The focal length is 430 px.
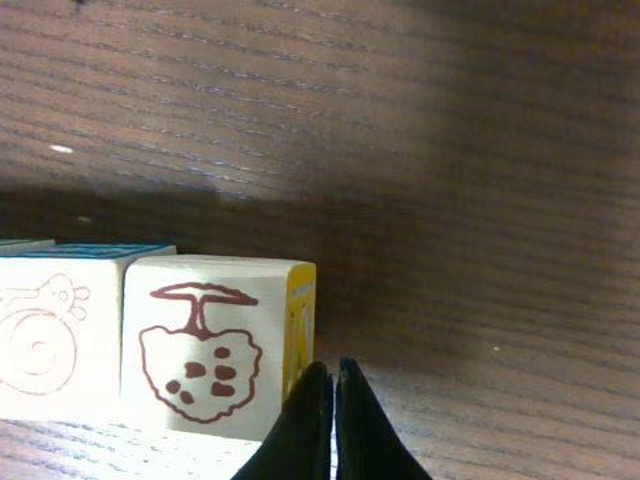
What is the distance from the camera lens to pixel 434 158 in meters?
0.102

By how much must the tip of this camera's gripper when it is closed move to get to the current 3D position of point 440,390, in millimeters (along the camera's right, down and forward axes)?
(30, 3, 12)

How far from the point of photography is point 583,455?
0.107m

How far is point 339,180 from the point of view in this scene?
0.103m

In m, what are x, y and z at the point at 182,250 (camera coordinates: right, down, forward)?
(-0.034, 0.002, 0.105)

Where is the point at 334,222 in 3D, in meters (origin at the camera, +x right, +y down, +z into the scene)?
(0.003, -0.004, 0.104)

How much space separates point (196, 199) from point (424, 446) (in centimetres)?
8.3

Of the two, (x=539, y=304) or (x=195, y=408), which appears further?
(x=539, y=304)

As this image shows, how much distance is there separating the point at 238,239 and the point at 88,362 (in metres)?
0.041

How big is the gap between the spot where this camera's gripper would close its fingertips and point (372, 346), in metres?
0.019

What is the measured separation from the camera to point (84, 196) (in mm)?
105

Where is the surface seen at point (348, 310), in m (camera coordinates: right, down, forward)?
(0.007, 0.017, 0.105)

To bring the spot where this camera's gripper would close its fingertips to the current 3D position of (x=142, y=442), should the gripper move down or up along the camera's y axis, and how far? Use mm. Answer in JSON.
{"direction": "down", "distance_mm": 17}

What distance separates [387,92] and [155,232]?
6.5cm

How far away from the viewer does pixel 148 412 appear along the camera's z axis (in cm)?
7.9

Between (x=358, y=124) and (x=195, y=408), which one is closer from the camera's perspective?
(x=195, y=408)

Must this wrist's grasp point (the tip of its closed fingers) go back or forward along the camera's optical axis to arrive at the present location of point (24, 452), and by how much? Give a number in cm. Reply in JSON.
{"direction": "forward", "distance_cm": 1.7}

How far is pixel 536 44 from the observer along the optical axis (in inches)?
3.88

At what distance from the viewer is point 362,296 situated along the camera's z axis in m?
0.105

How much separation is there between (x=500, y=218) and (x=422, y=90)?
3.5cm

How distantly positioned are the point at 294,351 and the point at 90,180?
0.065 metres

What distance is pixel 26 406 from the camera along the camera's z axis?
0.080 m

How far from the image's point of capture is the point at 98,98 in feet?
0.337
